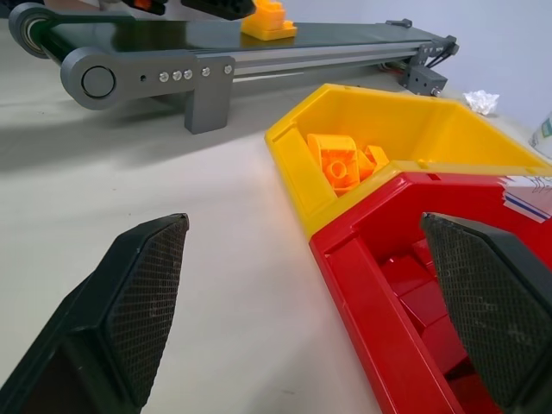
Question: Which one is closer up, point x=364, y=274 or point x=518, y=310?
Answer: point x=518, y=310

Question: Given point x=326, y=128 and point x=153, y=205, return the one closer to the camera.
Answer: point x=153, y=205

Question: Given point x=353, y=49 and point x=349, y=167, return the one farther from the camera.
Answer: point x=353, y=49

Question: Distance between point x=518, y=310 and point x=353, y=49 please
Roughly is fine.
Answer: 0.45 m

